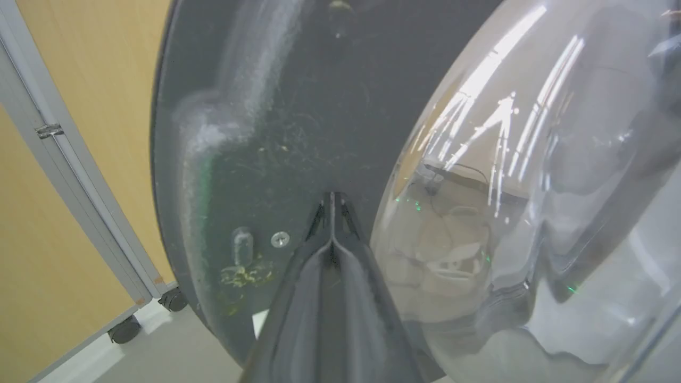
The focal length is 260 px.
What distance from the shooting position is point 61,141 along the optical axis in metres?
0.382

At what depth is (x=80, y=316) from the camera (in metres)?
0.507

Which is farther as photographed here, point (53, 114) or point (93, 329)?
point (93, 329)

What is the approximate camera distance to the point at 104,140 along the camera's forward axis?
16.37 inches

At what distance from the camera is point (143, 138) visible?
453 mm

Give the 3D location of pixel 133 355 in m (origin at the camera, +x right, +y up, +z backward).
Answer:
(-0.484, -0.404, -0.591)

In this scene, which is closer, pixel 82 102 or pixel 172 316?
pixel 82 102

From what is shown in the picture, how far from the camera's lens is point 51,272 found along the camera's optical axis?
1.440 feet

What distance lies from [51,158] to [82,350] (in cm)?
52.2

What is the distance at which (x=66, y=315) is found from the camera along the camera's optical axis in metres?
0.482

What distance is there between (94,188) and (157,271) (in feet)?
0.864

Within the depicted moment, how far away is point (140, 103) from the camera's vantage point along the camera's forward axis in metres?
0.424

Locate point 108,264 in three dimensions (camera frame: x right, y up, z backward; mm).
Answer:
(-471, -162, -518)

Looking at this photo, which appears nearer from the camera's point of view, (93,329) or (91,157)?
(91,157)

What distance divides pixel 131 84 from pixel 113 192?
0.203 m

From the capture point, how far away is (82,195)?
435 mm

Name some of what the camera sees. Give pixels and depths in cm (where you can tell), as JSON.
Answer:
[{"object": "yellow panel", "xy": [54, 223], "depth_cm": 41.6}, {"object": "small screw", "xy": [280, 239]}]

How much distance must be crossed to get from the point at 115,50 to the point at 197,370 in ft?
2.097
